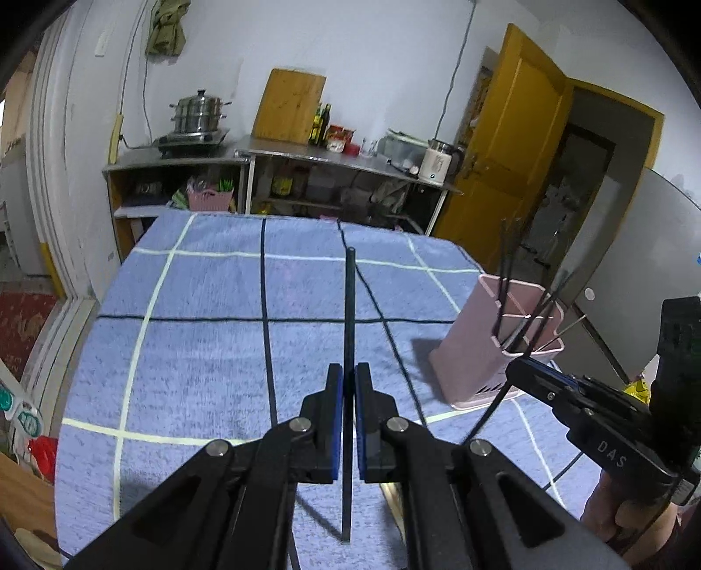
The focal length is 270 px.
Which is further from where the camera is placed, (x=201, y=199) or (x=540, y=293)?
(x=201, y=199)

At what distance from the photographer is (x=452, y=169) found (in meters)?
1.227

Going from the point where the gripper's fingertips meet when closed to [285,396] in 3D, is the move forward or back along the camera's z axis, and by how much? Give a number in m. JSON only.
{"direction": "forward", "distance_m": 0.132}

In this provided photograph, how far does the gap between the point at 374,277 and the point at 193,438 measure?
36.6 cm

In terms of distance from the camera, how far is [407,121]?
138.4 cm

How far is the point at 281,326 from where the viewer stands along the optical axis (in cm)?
33.1

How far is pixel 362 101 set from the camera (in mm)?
1253

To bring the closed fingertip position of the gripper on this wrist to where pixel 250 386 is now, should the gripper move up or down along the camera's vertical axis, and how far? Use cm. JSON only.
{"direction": "down", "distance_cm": 5.4}

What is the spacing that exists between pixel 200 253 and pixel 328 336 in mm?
259

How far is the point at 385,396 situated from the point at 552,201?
4.021m

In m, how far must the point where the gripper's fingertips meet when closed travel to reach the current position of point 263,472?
0.078

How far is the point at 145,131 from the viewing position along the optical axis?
0.954m

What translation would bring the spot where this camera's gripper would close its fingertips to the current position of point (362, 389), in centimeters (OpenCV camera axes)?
(0.6, -0.2, -3.3)

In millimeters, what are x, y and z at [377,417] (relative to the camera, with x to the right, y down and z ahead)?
(10, 38, 83)

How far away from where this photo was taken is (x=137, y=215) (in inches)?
37.76

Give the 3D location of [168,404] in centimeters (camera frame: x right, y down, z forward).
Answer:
(-17.8, 10.3, 21.1)

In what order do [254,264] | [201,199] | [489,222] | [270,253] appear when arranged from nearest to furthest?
1. [254,264]
2. [270,253]
3. [201,199]
4. [489,222]

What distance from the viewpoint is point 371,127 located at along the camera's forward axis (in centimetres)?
137.9

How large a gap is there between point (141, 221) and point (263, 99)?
0.922 m

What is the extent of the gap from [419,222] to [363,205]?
14.27 inches

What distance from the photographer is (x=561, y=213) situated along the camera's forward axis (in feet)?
9.214

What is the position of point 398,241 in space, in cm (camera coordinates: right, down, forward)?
(11.8, -13.6, 59.5)

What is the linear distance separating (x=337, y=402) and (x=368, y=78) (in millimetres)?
1701

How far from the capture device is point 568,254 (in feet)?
7.154

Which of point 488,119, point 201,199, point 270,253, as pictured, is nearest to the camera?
point 270,253

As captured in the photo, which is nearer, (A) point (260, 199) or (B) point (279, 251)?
(B) point (279, 251)

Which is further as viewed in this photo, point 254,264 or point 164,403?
point 254,264
